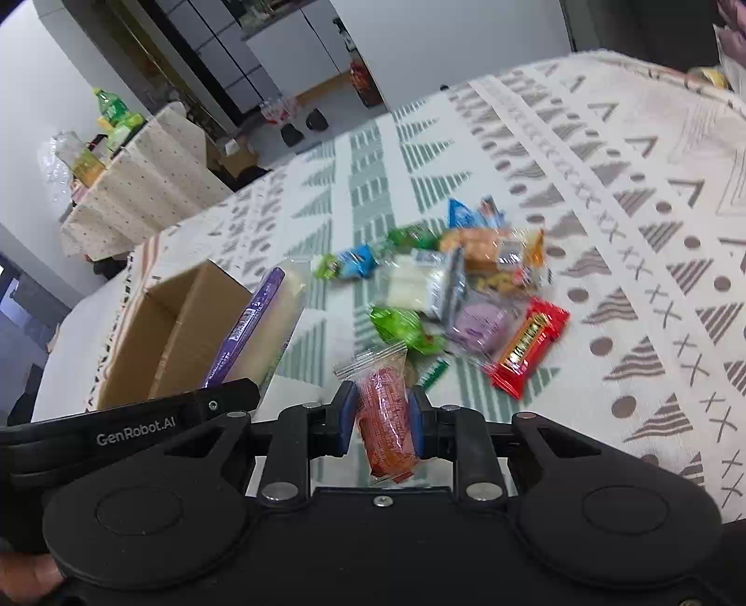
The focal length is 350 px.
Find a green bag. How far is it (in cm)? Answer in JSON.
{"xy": [400, 327], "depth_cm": 24.3}
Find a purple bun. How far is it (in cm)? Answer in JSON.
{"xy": [480, 320], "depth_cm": 22.6}
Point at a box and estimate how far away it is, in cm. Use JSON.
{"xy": [172, 335], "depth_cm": 24.4}
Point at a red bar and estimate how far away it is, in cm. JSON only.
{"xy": [528, 347], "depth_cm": 20.8}
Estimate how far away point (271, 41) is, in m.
1.82
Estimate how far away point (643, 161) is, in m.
0.25
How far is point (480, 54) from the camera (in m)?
1.12
